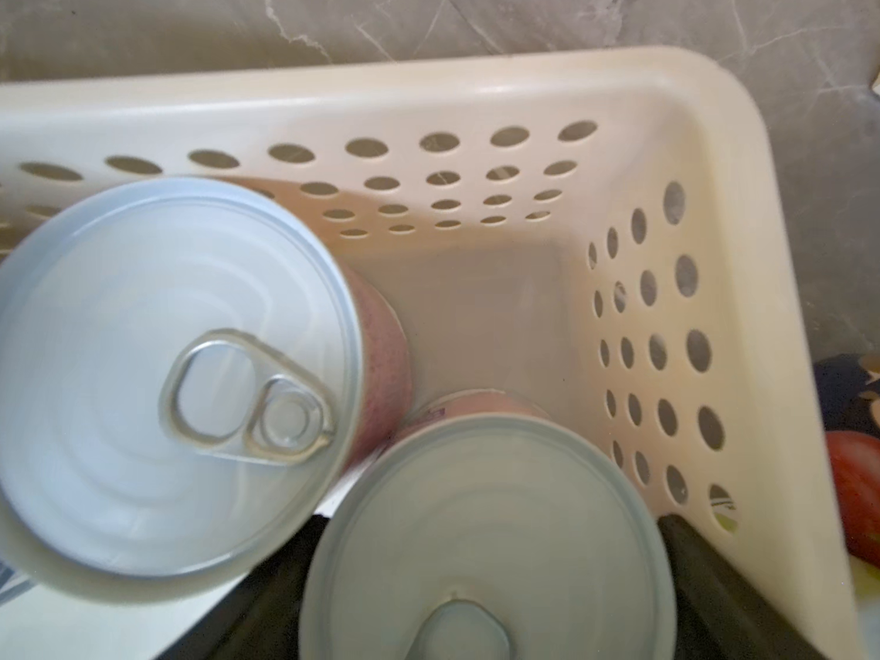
> Looking at the wrist camera feed, what's the up/down separation between the white basket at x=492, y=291 and the gripper's pointing line? No need to be exact.
Up 28 millimeters.
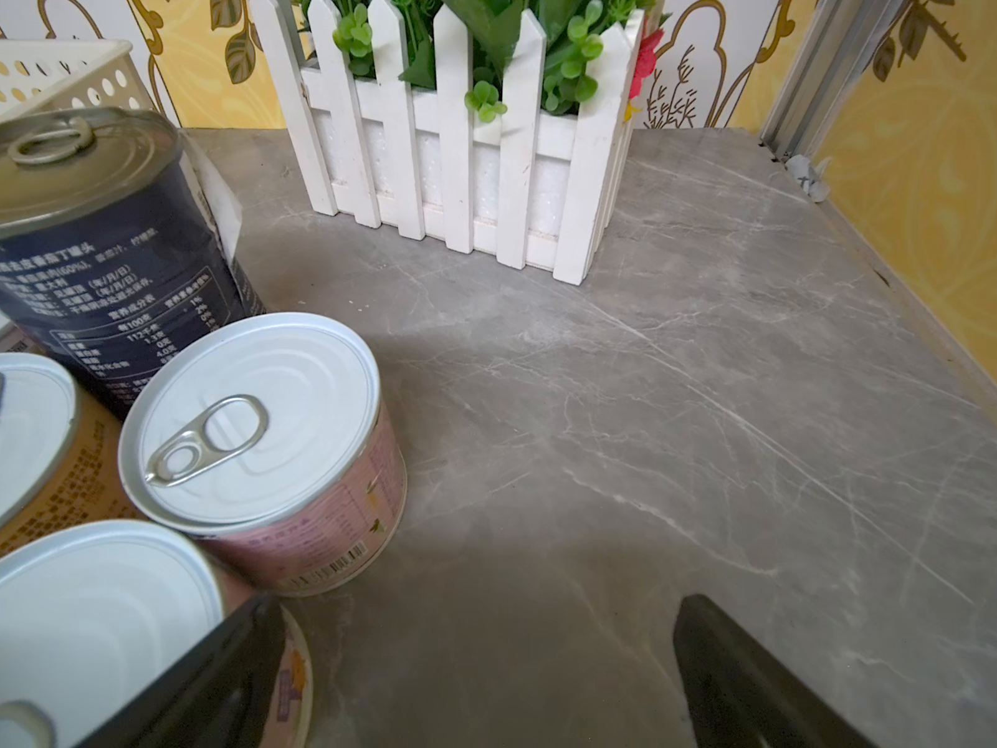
> Looking at the wrist camera feed, what's the up/down separation between the dark can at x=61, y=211 and the gripper's pointing line? No need to be exact.
Up 75 millimeters.
